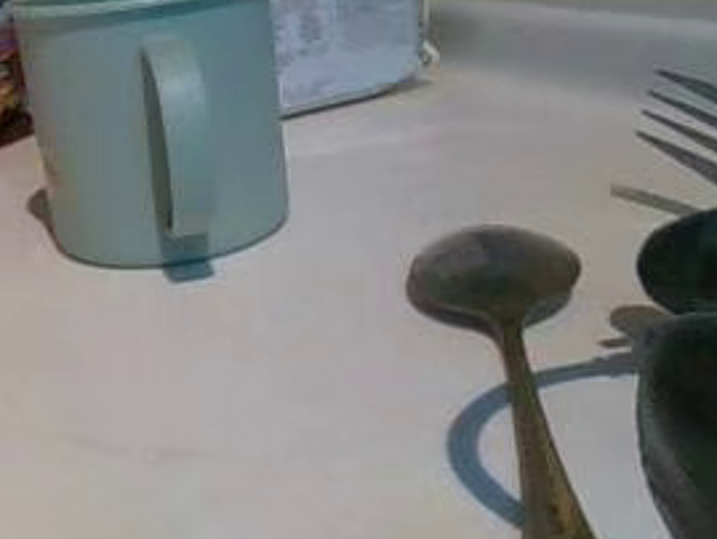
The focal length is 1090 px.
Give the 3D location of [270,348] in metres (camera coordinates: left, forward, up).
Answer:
(0.022, 0.265, -0.019)

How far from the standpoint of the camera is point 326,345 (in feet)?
0.87

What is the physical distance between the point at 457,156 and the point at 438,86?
10.9 cm

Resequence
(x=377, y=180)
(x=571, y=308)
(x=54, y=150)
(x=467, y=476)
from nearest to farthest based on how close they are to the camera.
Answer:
1. (x=467, y=476)
2. (x=571, y=308)
3. (x=54, y=150)
4. (x=377, y=180)

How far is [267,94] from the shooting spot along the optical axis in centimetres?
32.9

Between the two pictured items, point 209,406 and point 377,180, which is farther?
point 377,180

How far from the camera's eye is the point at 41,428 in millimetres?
233

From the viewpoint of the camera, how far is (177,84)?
273mm

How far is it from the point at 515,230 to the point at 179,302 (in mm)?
96

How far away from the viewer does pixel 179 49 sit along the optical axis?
283 mm

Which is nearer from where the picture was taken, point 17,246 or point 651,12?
point 17,246

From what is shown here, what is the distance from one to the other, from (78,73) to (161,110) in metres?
0.04

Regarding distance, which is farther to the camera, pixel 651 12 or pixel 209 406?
pixel 651 12

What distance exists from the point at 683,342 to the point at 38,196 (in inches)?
13.56

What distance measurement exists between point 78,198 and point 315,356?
0.345ft

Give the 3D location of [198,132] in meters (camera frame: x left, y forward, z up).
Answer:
(0.041, 0.277, 0.035)

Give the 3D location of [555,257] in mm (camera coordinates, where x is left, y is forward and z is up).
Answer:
(-50, 291, 3)

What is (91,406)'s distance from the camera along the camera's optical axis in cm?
24.2

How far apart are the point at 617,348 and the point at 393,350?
0.162ft

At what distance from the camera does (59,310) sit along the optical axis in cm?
29.8

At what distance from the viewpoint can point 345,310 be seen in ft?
0.93

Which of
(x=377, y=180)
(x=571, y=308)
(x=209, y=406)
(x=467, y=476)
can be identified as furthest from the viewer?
(x=377, y=180)

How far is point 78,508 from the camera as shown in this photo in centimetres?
20.4
